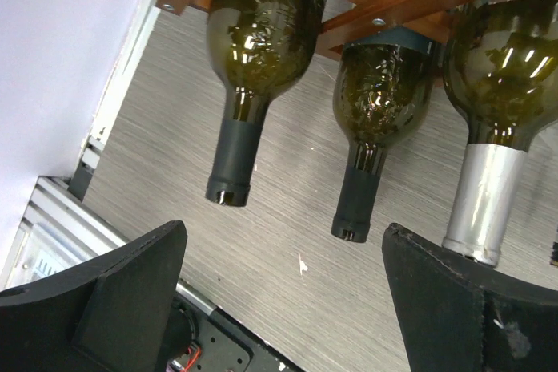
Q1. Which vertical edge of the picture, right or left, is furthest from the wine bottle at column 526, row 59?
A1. left

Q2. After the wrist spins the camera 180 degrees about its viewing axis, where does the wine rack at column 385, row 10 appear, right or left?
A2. left

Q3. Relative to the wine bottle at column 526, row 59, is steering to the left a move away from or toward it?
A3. away from

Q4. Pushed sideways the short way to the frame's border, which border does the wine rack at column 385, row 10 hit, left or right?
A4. right

